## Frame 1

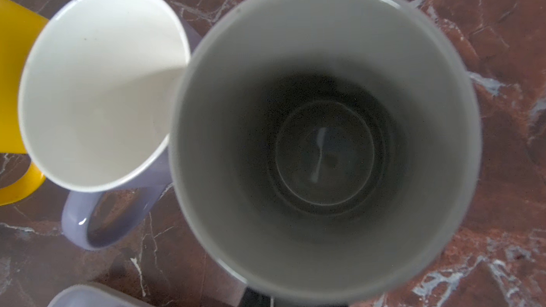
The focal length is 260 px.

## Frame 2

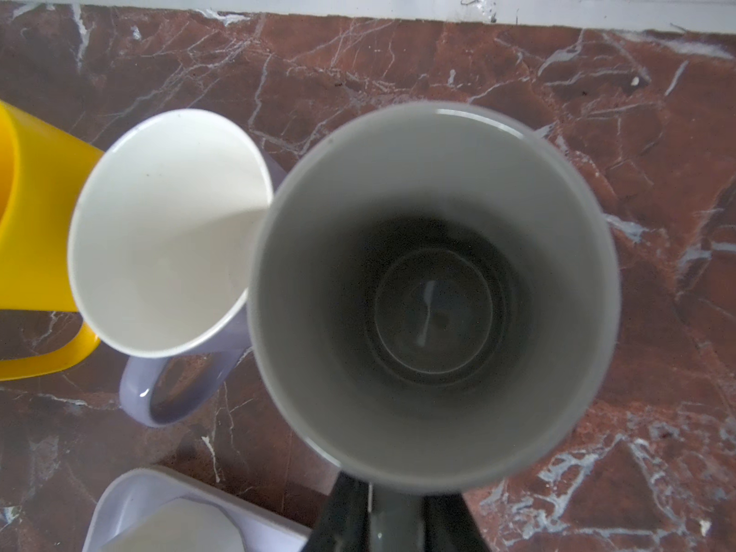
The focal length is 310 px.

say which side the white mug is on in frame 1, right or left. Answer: left
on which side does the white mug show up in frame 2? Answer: left
